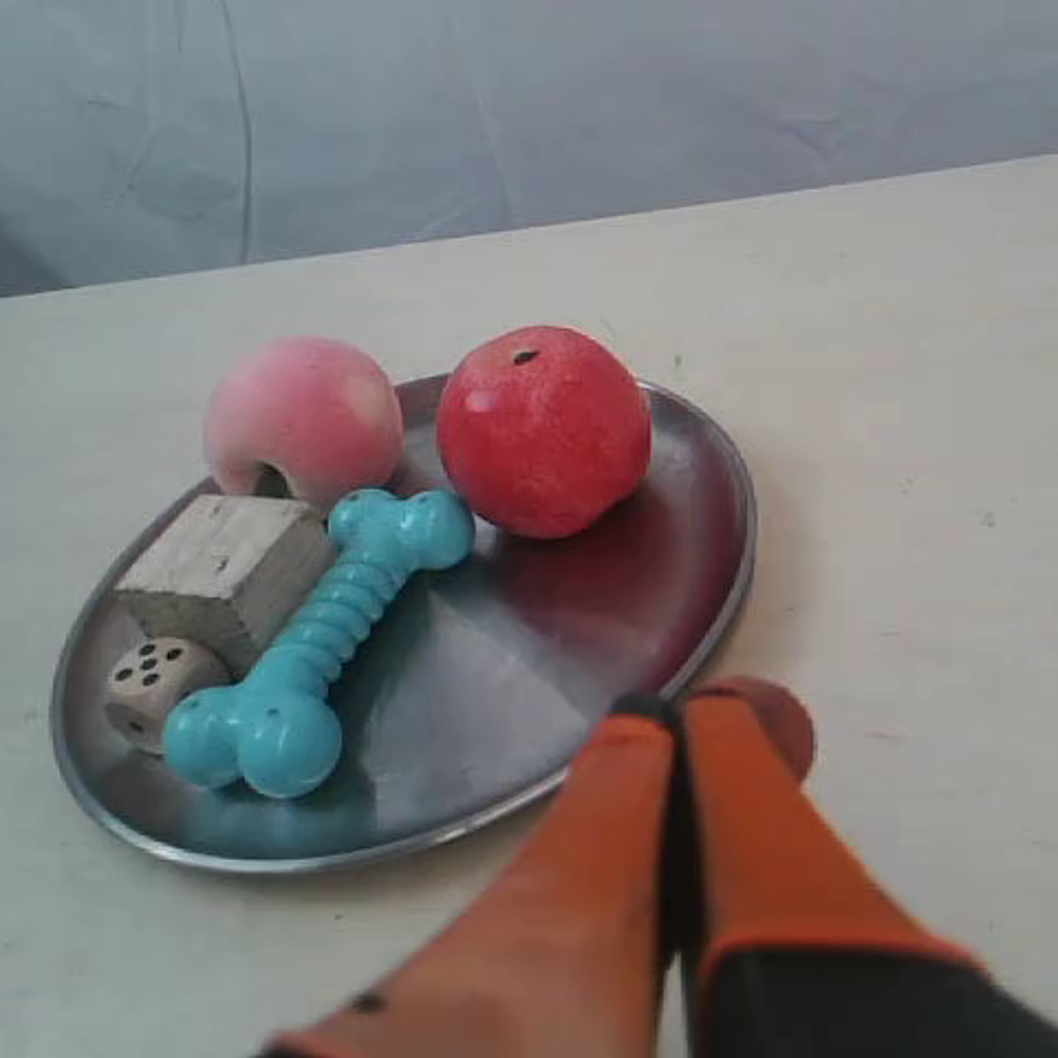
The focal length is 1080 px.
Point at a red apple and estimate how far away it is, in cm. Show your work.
Location: (545, 430)
Edges: (461, 494), (625, 365)
Size in pixels = √((625 − 461)² + (494 − 365)²) = 209 px
True size ≈ 7.9 cm
Distance = focal length × true size / size in pixels = 1080 × 7.9 / 209 = 40.8 cm
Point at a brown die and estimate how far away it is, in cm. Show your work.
Location: (164, 686)
Edges: (116, 733), (195, 644)
Size in pixels = √((195 − 116)² + (733 − 644)²) = 119 px
True size ≈ 3.9 cm
Distance = focal length × true size / size in pixels = 1080 × 3.9 / 119 = 35.4 cm
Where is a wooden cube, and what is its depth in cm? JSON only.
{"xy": [221, 574], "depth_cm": 37.0}
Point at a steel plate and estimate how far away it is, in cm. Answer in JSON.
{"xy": [512, 684], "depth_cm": 37.2}
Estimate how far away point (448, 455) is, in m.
0.41
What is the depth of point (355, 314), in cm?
64.4
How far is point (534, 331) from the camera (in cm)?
41.9
